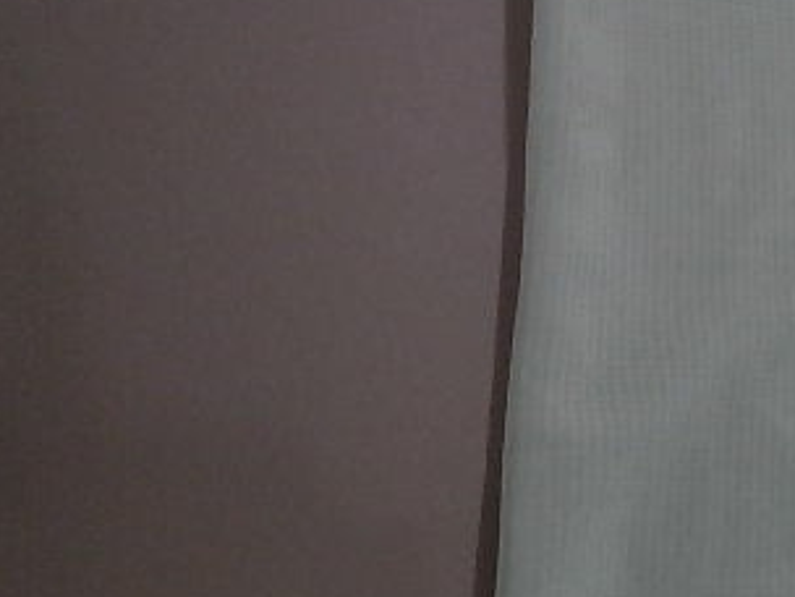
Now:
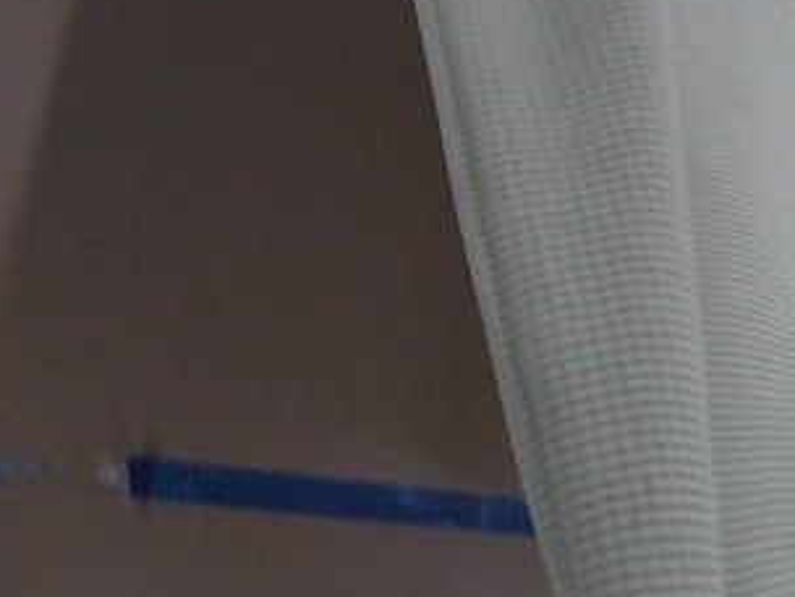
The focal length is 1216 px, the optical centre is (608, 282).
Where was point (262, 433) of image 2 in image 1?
out of view
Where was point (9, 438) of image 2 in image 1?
out of view
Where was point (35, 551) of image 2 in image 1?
out of view
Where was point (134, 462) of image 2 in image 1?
out of view
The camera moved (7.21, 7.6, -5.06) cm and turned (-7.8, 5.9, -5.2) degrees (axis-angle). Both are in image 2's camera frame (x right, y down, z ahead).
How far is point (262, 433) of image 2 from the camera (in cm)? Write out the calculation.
Same point in image 1: out of view, so can't triangulate
Depth by eye: about 29.8 cm
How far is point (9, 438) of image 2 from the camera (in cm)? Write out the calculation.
Same point in image 1: out of view, so can't triangulate
Depth by eye: about 27.4 cm
